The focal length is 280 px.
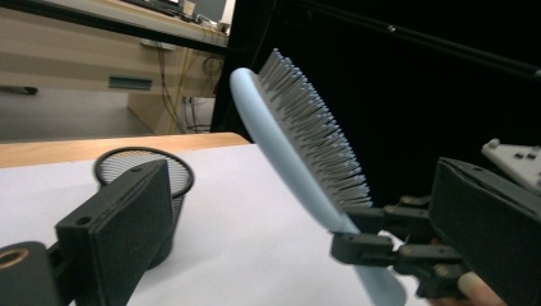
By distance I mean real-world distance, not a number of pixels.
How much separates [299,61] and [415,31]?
0.587 meters

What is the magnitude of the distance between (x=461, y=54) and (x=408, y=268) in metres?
1.035

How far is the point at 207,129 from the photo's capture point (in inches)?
76.85

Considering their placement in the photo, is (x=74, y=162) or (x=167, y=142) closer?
(x=74, y=162)

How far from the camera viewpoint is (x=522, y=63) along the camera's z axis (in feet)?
2.765

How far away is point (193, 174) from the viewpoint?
28.8 centimetres

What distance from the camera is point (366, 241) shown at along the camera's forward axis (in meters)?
0.183

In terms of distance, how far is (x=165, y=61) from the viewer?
58.14 inches

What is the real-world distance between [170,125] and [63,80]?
24.61 inches

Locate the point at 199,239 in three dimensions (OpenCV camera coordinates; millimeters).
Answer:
(-89, 106, 343)

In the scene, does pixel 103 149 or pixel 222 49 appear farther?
pixel 222 49

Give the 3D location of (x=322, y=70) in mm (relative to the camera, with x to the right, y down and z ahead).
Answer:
(254, -410, 1376)

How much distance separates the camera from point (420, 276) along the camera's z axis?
6.91 inches

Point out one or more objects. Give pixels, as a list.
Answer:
- mesh cup (177, 179)

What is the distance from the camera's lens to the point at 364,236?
0.615 ft

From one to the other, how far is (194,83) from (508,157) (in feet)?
5.509

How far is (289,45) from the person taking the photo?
1.503 metres

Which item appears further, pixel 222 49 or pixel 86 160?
pixel 222 49
